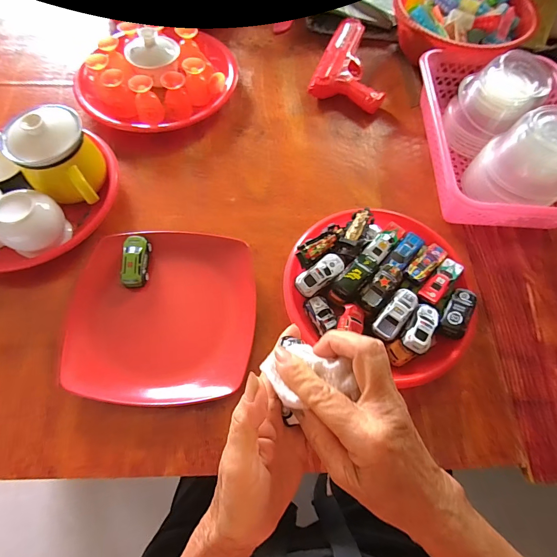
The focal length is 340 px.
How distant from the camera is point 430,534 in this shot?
212mm

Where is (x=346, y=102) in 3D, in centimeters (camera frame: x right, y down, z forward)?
(11.8, -30.5, 59.2)

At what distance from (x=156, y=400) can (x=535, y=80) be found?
648 millimetres

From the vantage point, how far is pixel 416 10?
0.56m

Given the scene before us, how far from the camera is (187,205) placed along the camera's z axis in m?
0.49

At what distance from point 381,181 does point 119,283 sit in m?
0.40

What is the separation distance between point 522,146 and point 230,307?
16.30 inches

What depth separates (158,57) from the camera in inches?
21.05

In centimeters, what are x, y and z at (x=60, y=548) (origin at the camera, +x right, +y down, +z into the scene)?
(-45.5, 56.4, 71.5)

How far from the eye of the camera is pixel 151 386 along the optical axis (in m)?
0.38

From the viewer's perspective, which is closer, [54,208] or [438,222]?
[54,208]

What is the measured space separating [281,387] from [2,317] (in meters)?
0.37

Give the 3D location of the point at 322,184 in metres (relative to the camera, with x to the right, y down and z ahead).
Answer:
(0.066, -0.141, 0.511)

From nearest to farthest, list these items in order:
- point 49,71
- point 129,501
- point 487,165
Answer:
point 487,165
point 49,71
point 129,501

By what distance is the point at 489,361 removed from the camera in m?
0.41

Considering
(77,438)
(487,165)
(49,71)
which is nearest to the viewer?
(77,438)

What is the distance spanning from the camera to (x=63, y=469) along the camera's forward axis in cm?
34.6

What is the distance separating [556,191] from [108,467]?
0.61 m

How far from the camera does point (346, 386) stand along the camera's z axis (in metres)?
0.23

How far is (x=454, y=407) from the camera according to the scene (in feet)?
1.23

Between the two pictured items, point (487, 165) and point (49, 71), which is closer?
point (487, 165)

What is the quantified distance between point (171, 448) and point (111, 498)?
0.54m

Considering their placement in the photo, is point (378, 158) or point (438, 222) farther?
point (378, 158)
